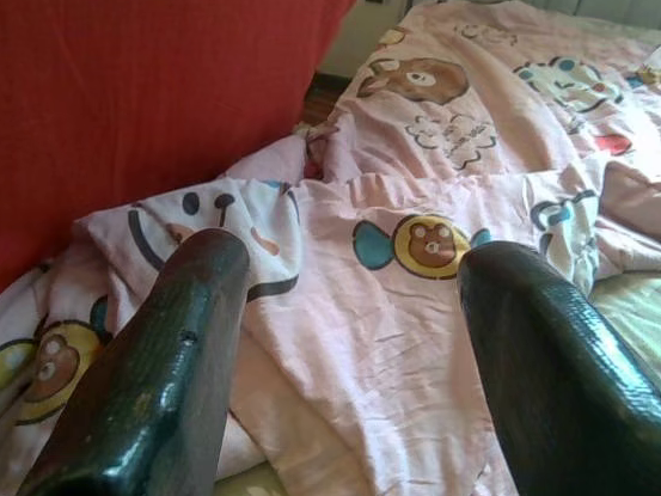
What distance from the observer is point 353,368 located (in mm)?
378

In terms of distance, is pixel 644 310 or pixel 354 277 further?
pixel 644 310

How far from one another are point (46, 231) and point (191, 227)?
11.1 centimetres

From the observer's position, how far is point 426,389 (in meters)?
0.386

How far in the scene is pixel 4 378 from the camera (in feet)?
1.113

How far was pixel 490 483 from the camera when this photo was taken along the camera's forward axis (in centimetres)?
34.9

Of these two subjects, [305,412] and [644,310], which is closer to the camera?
[305,412]

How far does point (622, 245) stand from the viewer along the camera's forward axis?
0.536 meters

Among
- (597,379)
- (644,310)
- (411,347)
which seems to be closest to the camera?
(597,379)

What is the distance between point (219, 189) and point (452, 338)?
0.788 ft

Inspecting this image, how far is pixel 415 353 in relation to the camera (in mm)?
403

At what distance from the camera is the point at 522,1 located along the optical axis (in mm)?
1157

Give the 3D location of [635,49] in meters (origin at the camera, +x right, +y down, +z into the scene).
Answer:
(0.649, -0.423, 1.016)

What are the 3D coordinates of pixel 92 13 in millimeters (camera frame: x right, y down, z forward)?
(-138, -135, 268)

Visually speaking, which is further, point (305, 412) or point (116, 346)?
point (305, 412)

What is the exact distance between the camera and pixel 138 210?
0.402m

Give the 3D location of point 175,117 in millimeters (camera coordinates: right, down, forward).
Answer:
(-136, -113, 410)

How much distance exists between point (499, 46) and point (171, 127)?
81.4 centimetres

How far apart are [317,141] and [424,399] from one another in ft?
1.325

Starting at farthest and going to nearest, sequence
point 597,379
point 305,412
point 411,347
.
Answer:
1. point 411,347
2. point 305,412
3. point 597,379

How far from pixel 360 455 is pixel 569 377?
0.303 metres

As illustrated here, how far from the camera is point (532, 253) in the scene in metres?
0.090

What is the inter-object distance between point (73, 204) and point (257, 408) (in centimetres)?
21.4
